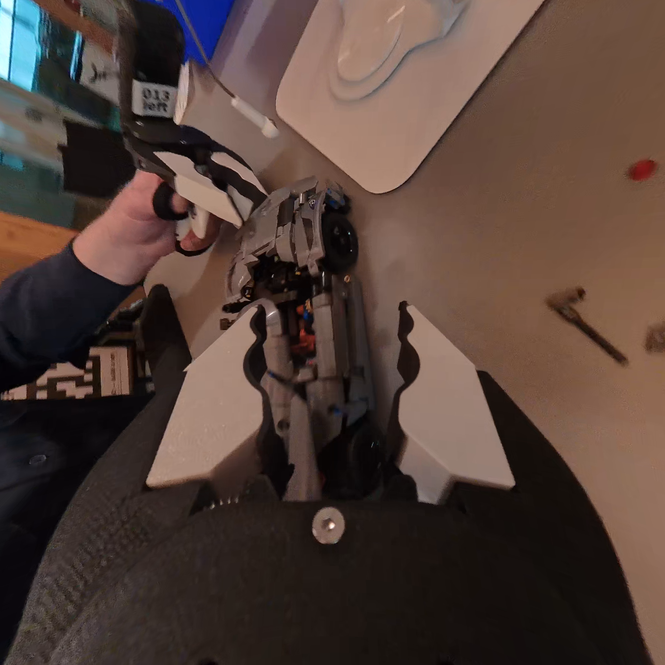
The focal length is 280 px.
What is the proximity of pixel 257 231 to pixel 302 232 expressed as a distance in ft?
0.179

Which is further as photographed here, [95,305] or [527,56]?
[95,305]

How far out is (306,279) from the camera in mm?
208

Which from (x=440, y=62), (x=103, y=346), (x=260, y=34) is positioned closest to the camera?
(x=440, y=62)

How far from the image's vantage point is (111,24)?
388.2 centimetres

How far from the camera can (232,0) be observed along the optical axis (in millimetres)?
396

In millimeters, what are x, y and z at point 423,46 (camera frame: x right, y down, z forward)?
(65, -205, 200)

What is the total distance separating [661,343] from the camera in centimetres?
12.2

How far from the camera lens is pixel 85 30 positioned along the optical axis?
125.40 inches

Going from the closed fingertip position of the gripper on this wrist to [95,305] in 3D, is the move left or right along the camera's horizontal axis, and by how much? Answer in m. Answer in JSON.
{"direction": "left", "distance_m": 0.331}

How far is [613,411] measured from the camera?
0.428ft

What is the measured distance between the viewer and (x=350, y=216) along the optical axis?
0.239m

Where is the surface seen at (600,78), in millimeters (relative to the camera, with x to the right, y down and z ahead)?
(135, -128, 141)

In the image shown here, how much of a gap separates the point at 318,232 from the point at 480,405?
0.515 feet

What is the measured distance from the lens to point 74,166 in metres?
1.254

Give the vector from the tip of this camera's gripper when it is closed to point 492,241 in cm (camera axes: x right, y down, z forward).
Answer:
(9.6, -4.0, 1.6)

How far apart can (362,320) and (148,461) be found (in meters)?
0.167

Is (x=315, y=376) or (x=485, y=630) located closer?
(x=485, y=630)

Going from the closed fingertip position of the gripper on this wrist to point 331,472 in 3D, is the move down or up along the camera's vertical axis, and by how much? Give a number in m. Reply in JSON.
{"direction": "down", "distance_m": 0.101}

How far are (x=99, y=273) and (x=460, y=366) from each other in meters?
0.439

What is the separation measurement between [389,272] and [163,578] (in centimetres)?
20.1

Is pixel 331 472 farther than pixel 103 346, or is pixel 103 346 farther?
pixel 103 346

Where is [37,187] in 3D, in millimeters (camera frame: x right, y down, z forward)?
(-3861, -1895, 3648)

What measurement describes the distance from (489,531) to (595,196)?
0.563 feet

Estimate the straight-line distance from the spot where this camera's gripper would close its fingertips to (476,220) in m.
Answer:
0.108

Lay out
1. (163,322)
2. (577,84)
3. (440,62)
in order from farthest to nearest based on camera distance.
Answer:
1. (163,322)
2. (440,62)
3. (577,84)

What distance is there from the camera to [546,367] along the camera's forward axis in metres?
0.148
